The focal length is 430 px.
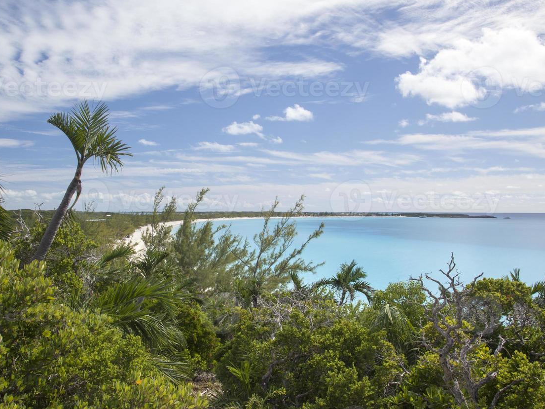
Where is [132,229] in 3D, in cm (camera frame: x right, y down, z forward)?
(-1846, 329, 5541)

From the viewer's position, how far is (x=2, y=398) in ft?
9.64

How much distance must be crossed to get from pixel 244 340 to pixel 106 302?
2116 mm

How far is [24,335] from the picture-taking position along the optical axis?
315 centimetres

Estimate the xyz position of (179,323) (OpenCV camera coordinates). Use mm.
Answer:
(-2045, 2605, 9188)

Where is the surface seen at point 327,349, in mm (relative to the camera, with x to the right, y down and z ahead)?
(709, 1896, 5610)

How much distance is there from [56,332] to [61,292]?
3.20 metres

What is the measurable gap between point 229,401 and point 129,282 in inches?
84.5

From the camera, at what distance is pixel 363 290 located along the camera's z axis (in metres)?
12.4

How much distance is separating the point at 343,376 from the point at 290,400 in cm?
91

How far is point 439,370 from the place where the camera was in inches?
209

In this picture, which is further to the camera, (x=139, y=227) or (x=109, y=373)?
(x=139, y=227)

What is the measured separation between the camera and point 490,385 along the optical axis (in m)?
5.11

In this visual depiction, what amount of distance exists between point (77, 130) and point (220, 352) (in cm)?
495

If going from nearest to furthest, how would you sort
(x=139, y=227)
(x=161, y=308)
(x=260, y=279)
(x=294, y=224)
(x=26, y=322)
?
(x=26, y=322), (x=161, y=308), (x=260, y=279), (x=294, y=224), (x=139, y=227)

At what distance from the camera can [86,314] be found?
386cm

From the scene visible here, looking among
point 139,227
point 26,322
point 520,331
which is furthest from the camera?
point 139,227

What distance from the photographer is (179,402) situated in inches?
123

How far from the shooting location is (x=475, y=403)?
4546 millimetres

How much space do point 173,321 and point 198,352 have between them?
6.35 feet

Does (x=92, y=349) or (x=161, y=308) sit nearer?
(x=92, y=349)

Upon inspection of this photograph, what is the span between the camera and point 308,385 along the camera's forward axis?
17.9ft

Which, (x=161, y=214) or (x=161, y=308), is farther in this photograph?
(x=161, y=214)
